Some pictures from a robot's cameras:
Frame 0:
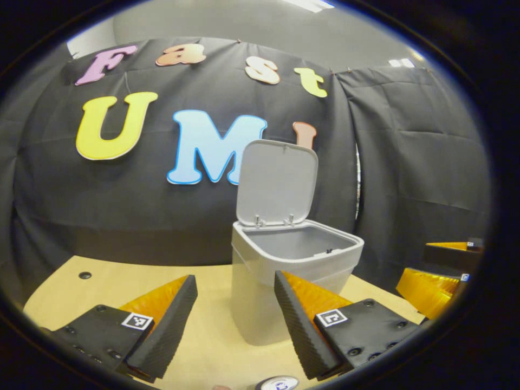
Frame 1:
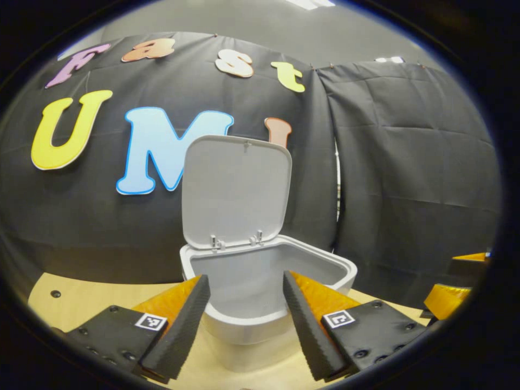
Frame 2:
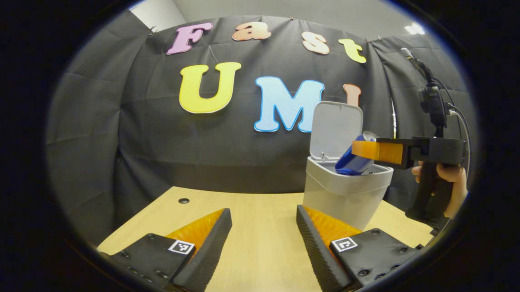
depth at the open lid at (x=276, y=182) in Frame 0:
41.4 cm.
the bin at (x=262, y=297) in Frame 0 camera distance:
22.5 cm.
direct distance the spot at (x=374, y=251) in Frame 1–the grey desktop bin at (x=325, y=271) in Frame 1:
75.0 cm.
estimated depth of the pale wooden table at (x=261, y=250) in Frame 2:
34.0 cm.
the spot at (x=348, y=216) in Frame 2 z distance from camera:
26.3 cm.
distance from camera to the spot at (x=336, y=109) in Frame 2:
44.1 cm.
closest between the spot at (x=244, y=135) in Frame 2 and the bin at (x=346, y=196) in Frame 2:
The bin at (x=346, y=196) in Frame 2.
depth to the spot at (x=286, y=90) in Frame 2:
72.7 cm.
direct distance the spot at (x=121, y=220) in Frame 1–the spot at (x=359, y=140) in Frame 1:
121.9 cm.
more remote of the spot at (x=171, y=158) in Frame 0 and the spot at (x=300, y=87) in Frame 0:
The spot at (x=300, y=87) in Frame 0.
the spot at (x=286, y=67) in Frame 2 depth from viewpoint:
71.5 cm.
